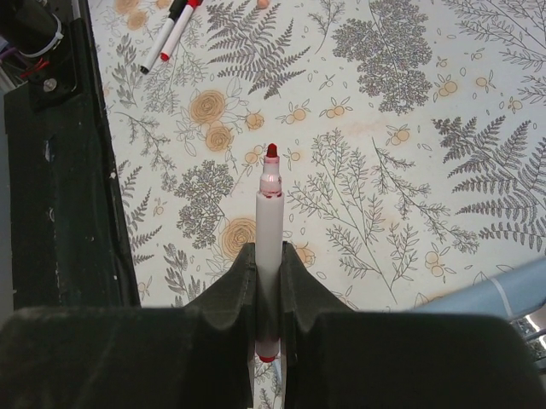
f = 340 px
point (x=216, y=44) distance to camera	37 centimeters
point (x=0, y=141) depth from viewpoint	41 centimeters
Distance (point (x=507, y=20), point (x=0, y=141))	56 centimeters
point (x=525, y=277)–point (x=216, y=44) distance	35 centimeters
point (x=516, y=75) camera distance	27 centimeters
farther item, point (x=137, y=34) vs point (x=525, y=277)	Point (x=137, y=34)
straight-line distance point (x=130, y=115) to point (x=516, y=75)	37 centimeters
